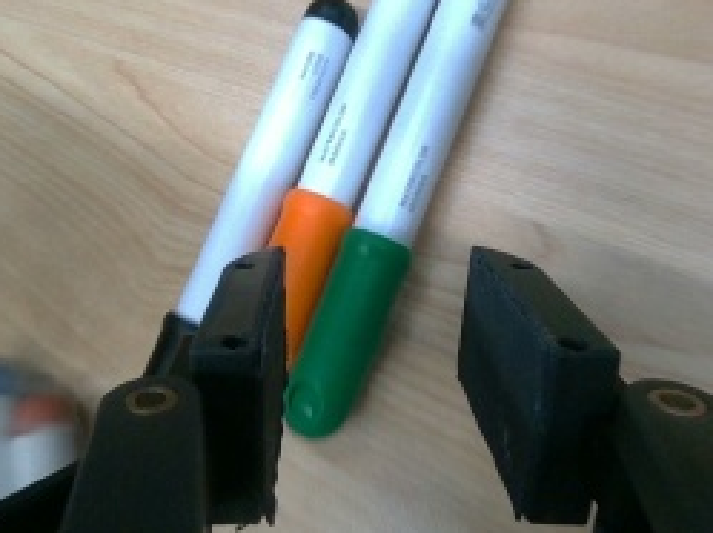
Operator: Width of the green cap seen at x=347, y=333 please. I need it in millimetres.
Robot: around 16 millimetres
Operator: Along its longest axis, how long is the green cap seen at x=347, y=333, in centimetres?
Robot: around 4.6 centimetres
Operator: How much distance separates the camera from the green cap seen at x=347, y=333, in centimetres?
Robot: around 13.5 centimetres
